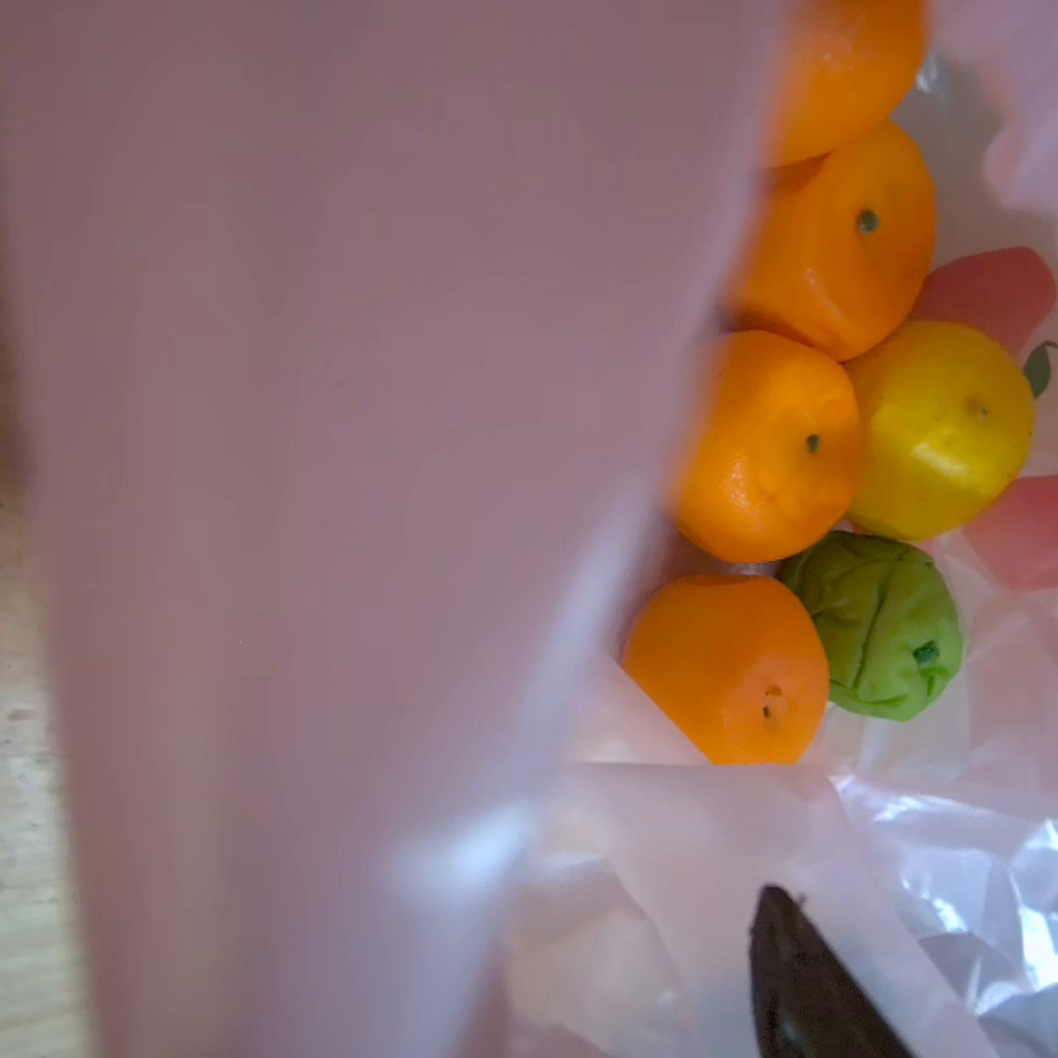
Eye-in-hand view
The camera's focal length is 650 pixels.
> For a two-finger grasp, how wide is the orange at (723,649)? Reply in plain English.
It measures about 72 mm.
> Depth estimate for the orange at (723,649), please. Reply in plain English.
222 mm from the camera.
